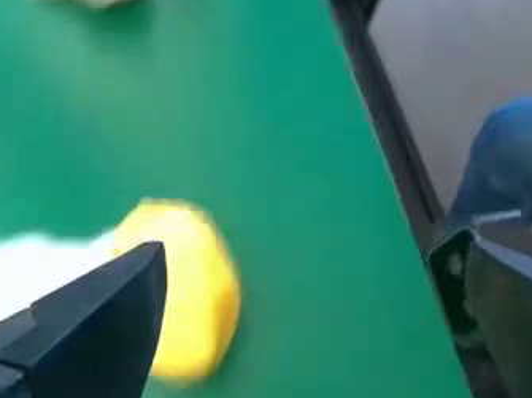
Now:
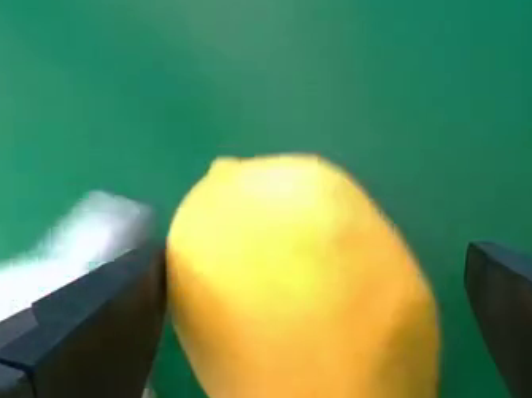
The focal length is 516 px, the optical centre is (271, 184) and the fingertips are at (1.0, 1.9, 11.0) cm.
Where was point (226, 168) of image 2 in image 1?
[147, 205]
